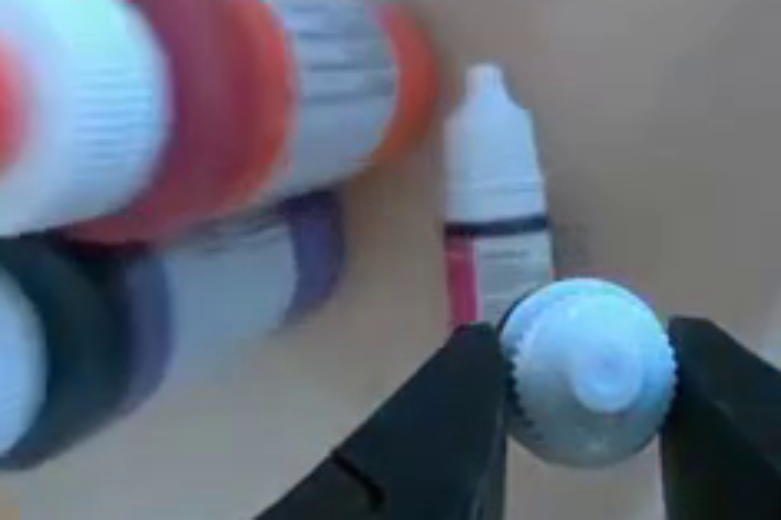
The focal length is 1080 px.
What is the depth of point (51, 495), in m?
0.223
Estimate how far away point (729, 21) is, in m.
0.172
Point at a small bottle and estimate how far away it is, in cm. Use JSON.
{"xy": [498, 236], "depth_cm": 17.4}
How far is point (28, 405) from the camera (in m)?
0.135
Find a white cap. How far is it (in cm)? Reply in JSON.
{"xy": [587, 346], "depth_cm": 9.4}
